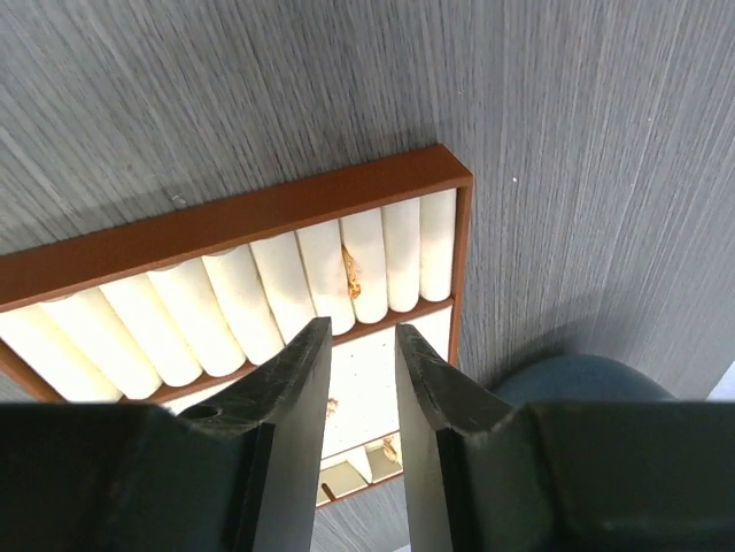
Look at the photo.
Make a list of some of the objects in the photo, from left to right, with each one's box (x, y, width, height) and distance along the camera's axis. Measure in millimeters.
white cylinder: [0, 305, 122, 97]; 130 mm
brown wooden tray: [0, 145, 473, 257]; 129 mm
white cylinder: [40, 288, 122, 111]; 136 mm
white cylinder: [100, 274, 102, 112]; 136 mm
white cylinder: [148, 259, 98, 118]; 138 mm
white cylinder: [202, 245, 82, 120]; 141 mm
white cylinder: [250, 232, 66, 111]; 146 mm
white cylinder: [296, 221, 59, 114]; 146 mm
white cylinder: [340, 208, 48, 115]; 149 mm
white cylinder: [345, 446, 28, 37]; 276 mm
white cylinder: [382, 198, 38, 115]; 152 mm
white cylinder: [420, 189, 36, 112]; 154 mm
dark blue round object: [492, 355, 182, 50]; 259 mm

